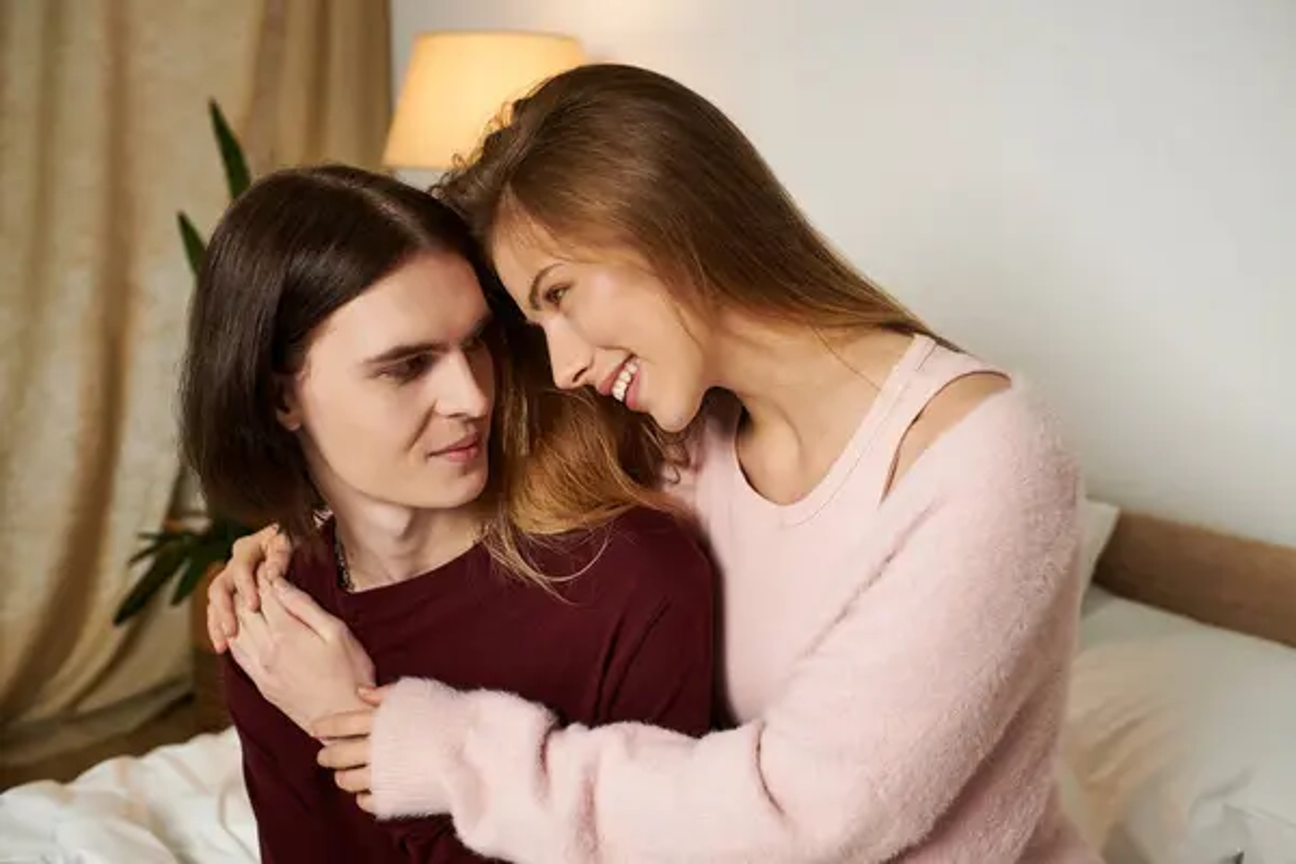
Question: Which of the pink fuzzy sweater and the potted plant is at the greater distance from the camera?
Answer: potted plant

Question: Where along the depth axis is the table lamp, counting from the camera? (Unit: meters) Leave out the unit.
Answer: 2.42

